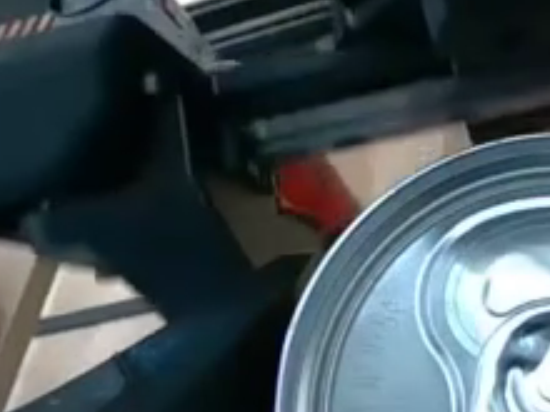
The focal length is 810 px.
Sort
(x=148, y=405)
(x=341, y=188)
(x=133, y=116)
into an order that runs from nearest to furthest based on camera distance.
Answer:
1. (x=148, y=405)
2. (x=133, y=116)
3. (x=341, y=188)

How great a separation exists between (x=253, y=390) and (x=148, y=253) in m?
0.045

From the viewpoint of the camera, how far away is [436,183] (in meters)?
0.083

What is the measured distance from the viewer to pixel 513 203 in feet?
0.263

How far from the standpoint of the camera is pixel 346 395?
80 millimetres

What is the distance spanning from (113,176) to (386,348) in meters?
0.061

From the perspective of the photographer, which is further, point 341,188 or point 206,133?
point 341,188

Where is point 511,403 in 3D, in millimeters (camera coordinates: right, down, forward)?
(21, 18, 72)

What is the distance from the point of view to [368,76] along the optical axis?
0.440ft

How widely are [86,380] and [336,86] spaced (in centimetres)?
7.3

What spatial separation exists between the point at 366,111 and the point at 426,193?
0.057m

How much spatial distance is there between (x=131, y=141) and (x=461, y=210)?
60 mm

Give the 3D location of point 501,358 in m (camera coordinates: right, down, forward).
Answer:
(0.021, 0.014, 0.073)

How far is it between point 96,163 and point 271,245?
0.105 feet

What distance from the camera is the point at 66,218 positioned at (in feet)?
0.413

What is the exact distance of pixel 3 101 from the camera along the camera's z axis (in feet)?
0.418

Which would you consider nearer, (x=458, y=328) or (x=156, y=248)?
(x=458, y=328)

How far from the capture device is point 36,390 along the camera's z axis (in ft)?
1.740

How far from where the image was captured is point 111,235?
0.413ft

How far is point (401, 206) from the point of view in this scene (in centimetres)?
8.4

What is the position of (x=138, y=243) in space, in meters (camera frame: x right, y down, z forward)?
(-0.019, 0.005, 0.126)

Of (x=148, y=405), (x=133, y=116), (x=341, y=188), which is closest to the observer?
(x=148, y=405)

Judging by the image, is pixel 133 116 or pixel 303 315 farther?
pixel 133 116
